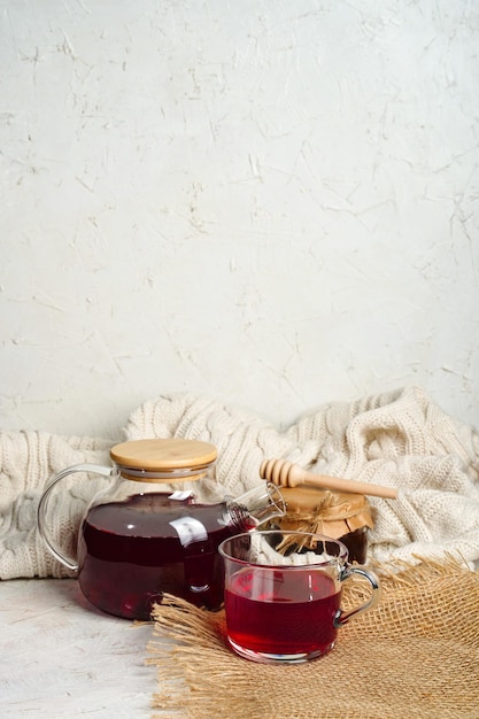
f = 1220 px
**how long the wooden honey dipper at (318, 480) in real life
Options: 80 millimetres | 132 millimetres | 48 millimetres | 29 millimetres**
132 millimetres

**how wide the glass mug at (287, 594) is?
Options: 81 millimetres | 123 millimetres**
123 millimetres

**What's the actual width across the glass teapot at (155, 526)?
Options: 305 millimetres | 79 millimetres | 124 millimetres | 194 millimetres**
194 millimetres

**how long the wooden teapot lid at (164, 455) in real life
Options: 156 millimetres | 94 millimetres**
94 millimetres

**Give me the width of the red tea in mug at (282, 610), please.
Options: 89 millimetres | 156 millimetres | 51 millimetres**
89 millimetres

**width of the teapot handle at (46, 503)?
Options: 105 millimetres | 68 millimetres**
68 millimetres

